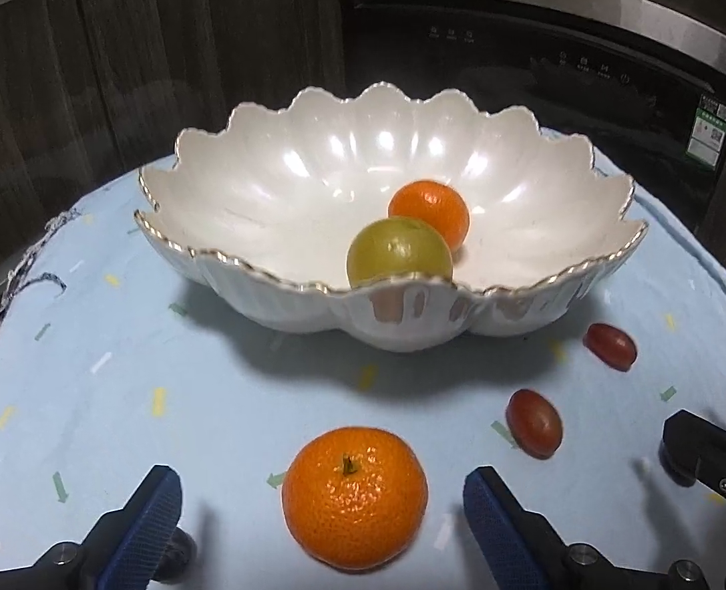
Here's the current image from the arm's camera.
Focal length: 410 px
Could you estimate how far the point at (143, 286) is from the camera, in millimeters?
Maybe 228 millimeters.
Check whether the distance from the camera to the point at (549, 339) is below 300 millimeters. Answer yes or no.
yes
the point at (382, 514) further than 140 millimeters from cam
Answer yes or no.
no
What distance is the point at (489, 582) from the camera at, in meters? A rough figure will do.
About 0.11 meters from the camera.
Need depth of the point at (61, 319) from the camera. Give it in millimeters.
It's roughly 205 millimeters from the lens.
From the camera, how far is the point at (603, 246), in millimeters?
Approximately 181 millimeters.
